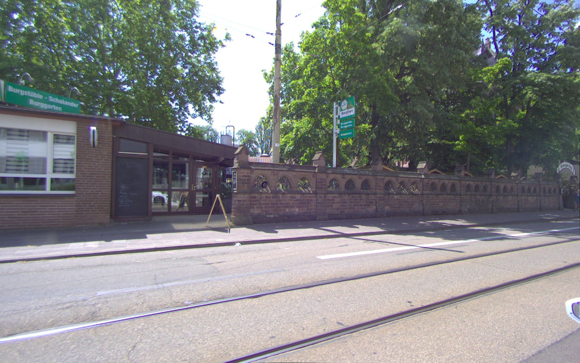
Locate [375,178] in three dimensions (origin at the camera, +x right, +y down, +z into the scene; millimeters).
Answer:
(4039, -236, 14424)

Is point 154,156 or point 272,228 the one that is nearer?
point 272,228

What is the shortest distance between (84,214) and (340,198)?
31.6 ft

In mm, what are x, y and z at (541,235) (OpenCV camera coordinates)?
(8402, 1681, 10025)

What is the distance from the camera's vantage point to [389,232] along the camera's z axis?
10.7m

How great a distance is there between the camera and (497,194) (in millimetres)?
20437

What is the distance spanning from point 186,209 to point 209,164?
2070 mm

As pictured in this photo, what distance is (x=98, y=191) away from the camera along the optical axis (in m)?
9.70

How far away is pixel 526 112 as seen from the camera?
1043 inches

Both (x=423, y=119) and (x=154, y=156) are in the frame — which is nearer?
(x=154, y=156)

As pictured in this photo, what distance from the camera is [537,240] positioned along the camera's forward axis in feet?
29.3

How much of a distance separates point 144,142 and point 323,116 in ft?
26.1

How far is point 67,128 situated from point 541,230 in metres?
17.4

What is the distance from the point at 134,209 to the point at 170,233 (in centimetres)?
301

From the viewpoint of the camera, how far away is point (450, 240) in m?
8.82

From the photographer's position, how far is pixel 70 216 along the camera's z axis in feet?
30.6

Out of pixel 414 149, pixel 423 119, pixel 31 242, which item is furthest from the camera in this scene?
pixel 414 149

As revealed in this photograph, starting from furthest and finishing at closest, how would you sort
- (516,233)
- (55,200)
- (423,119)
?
(423,119) → (516,233) → (55,200)

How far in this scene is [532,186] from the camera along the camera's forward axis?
76.4ft

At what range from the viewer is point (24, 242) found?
6862 mm

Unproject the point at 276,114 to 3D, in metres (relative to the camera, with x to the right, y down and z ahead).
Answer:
(-0.65, -2.79, 12.52)

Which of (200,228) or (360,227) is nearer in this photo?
(200,228)

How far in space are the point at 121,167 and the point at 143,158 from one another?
764 millimetres
